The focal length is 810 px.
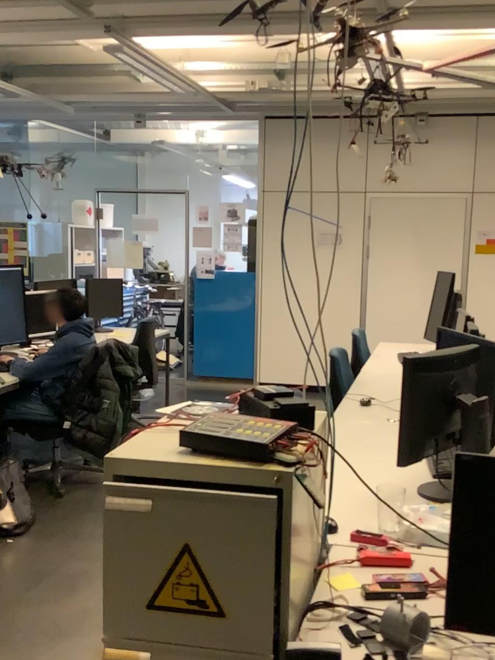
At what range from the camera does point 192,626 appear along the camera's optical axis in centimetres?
166

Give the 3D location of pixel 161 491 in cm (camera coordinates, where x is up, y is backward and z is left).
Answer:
(-33, -166, 17)

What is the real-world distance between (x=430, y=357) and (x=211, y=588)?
1.29 meters

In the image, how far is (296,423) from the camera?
198cm

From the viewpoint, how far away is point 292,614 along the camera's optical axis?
5.88 feet

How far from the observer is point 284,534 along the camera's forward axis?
5.58 ft

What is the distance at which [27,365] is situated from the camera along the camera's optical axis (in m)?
4.91

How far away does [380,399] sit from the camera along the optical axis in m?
2.56

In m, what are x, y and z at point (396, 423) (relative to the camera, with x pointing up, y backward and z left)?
(-0.30, -2.58, -0.48)

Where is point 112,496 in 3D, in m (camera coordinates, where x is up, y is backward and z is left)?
(-0.35, -1.70, 0.28)

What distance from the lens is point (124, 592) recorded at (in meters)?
1.69

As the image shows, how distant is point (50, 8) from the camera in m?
4.55

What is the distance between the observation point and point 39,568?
3836mm
